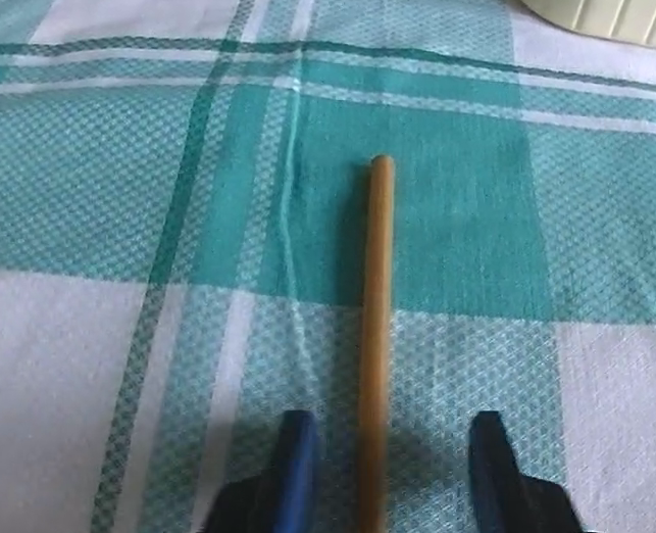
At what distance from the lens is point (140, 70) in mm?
194

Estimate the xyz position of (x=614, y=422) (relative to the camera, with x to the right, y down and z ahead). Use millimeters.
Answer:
(65, 36, 130)

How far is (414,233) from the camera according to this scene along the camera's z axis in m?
0.159

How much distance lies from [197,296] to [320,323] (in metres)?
0.030

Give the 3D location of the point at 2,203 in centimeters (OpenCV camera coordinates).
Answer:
(-9.3, -1.8, 16.3)

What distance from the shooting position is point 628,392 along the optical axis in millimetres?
134

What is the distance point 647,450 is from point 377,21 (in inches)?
6.45

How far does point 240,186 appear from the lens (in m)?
0.166

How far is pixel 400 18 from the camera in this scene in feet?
0.697

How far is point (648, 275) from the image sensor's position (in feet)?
0.499

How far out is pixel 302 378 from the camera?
0.448 ft

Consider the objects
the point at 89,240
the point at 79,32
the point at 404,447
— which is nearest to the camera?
the point at 404,447

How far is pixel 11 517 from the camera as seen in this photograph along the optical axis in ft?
0.380

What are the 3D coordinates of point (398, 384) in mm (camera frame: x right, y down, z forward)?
(15, 26, 136)

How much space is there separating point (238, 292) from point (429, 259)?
47mm

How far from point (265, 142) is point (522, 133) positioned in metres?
0.077

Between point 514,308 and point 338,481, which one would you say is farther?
point 514,308

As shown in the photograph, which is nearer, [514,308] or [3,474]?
[3,474]

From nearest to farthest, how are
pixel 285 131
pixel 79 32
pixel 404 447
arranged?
1. pixel 404 447
2. pixel 285 131
3. pixel 79 32

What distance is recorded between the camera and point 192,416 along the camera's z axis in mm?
130

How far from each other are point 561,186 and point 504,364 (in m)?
0.061

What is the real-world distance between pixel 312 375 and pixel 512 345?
1.84 inches

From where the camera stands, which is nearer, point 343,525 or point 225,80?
point 343,525
